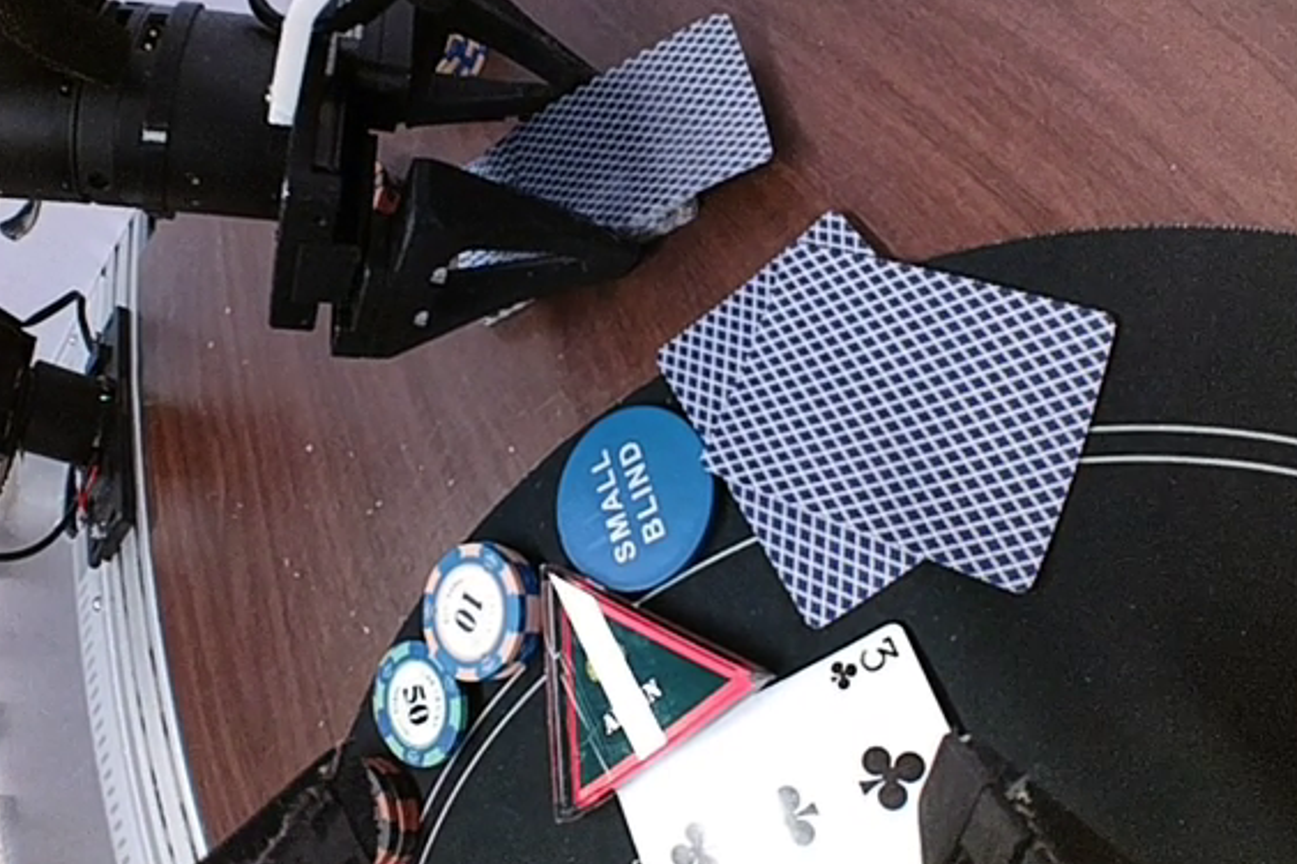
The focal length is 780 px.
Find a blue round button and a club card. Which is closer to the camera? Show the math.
Blue round button: pixel (634, 508), depth ≈ 19.9 cm
Club card: pixel (772, 825), depth ≈ 15.5 cm
Compare the depths: 15.5 < 19.9
Closer to the camera: club card
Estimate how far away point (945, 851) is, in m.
0.084
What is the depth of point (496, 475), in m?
0.238
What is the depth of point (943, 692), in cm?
14.6
